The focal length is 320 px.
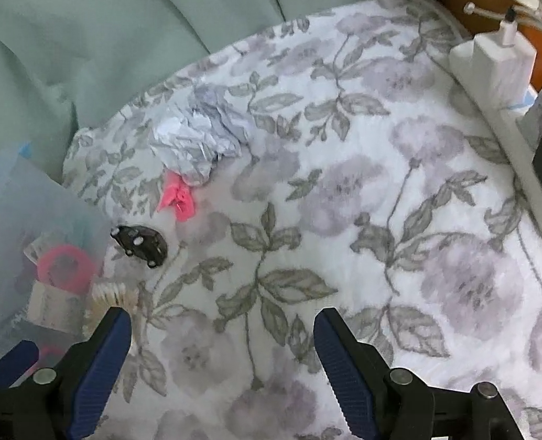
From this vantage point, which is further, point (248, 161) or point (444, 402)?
point (248, 161)

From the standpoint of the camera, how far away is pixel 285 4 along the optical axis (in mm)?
339

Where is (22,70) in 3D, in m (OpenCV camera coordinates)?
(-0.393, -0.253, 0.367)

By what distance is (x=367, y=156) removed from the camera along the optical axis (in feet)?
0.814

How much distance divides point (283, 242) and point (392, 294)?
0.093 m

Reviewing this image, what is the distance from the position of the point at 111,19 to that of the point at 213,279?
1.156 feet

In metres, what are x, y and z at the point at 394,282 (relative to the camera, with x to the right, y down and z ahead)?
(0.082, 0.040, 0.199)

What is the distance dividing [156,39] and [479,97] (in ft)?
1.292

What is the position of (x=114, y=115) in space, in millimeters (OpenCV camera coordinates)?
(-262, -182, 483)

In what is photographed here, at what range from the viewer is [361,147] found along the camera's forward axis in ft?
0.833

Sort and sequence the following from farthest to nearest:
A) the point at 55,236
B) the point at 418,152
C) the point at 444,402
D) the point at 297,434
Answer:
1. the point at 55,236
2. the point at 418,152
3. the point at 297,434
4. the point at 444,402

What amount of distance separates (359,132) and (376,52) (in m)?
0.112

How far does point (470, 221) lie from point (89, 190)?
469 mm

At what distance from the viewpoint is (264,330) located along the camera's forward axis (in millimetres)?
222

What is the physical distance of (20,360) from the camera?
157mm

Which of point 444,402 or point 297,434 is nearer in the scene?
point 444,402

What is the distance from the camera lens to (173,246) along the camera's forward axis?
297 mm

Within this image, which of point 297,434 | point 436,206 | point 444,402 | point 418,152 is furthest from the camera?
point 418,152

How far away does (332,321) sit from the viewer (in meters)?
0.105

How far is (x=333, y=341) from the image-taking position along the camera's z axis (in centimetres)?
9.8

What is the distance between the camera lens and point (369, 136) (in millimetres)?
255

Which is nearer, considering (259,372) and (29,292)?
(259,372)

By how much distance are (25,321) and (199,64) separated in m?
0.388
